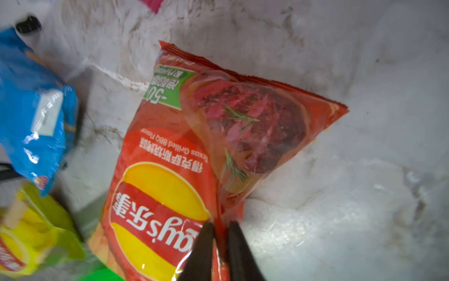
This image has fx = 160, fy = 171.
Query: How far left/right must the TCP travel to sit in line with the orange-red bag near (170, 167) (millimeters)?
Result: Roughly 31 millimeters left.
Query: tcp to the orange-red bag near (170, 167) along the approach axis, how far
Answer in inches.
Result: Estimated 0.6 inches.
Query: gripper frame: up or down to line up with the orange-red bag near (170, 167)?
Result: Shift up.
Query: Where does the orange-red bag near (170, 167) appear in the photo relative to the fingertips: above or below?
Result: In the photo, the orange-red bag near (170, 167) is above the fingertips.
